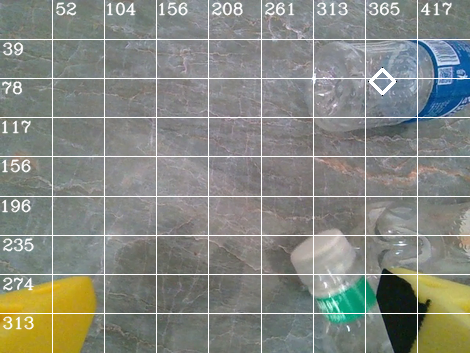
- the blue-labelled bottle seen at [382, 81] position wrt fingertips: Right: 0.099 m / up: 0.045 m / forward: 0.136 m.
